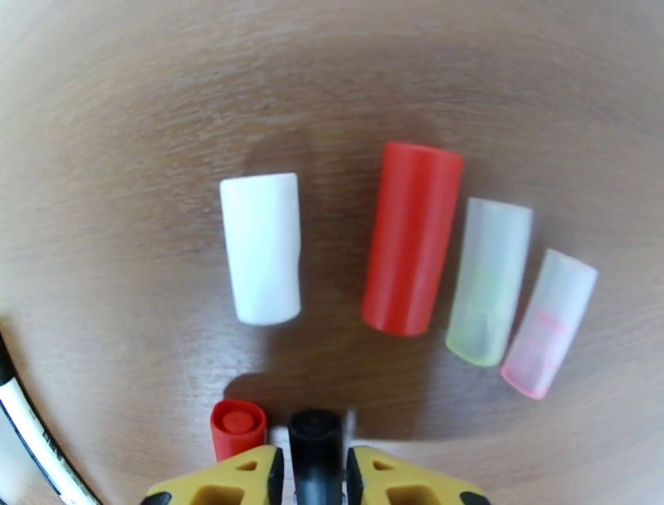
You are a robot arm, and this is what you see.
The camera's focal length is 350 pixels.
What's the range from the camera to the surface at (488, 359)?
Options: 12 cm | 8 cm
8 cm
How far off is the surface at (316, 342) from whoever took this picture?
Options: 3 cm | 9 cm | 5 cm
9 cm
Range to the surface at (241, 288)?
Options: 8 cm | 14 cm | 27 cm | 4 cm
8 cm
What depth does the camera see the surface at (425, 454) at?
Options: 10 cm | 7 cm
10 cm
